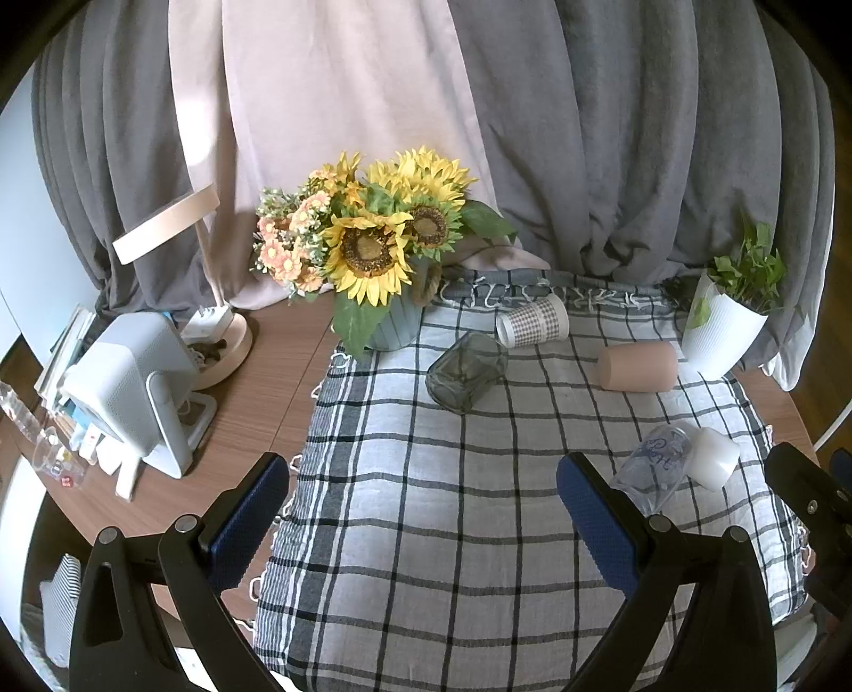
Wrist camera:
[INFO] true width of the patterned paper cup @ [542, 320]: 0.06 meters
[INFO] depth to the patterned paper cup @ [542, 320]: 0.43 meters
